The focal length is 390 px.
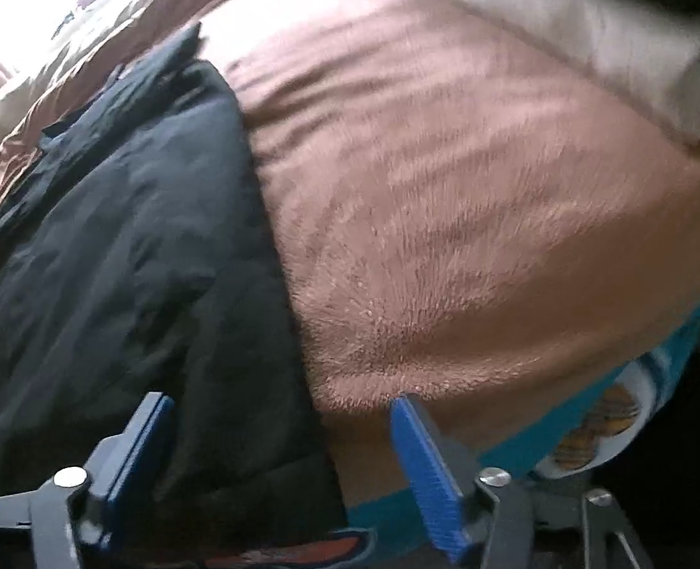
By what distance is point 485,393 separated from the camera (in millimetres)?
147

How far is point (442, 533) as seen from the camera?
0.072 meters

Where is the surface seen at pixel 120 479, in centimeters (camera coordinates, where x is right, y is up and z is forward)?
(-4.7, -4.2, 6.7)

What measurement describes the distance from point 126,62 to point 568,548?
95.6 cm

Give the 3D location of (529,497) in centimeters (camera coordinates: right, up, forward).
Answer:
(4.0, -4.4, 7.0)

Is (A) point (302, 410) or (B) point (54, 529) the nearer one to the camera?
(B) point (54, 529)

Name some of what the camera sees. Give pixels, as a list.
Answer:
- beige pillow (573, 14)
- teal patterned sheet (573, 429)
- blanket (478, 185)

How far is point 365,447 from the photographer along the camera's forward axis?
16.3cm

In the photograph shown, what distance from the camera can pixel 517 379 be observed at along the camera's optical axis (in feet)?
0.470

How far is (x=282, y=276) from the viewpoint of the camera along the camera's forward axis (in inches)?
8.48

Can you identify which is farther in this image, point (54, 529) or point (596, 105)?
point (596, 105)

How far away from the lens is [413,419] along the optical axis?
0.329ft

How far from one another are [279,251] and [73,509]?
0.185m

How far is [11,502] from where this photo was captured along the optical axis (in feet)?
0.170

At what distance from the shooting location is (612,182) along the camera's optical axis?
0.502 feet

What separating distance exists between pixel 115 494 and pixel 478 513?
0.245ft

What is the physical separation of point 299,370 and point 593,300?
0.438 ft
